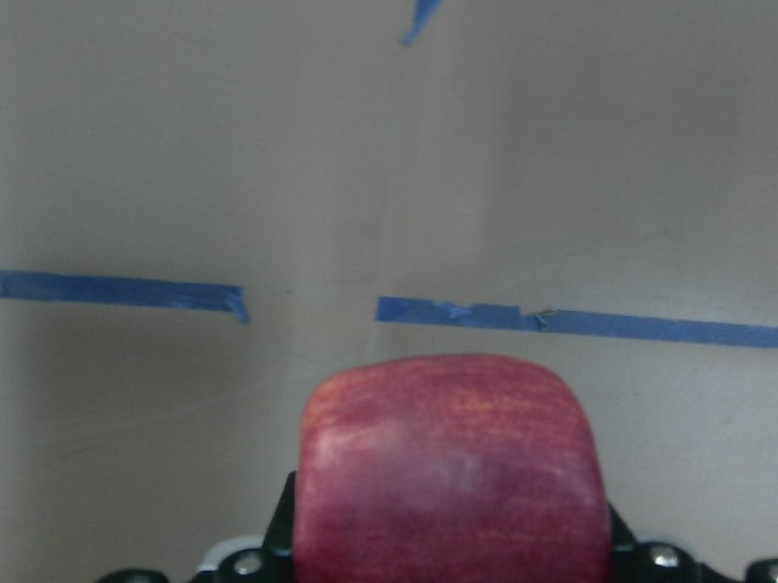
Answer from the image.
Robot, how far are your fingertips from the red apple? Roughly is fine. Approx. 4 centimetres
